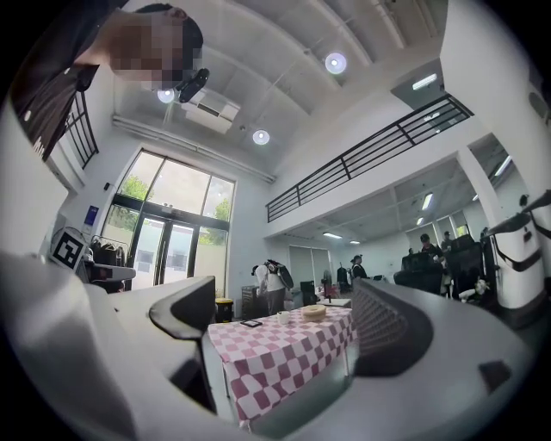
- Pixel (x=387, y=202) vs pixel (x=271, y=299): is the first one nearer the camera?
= no
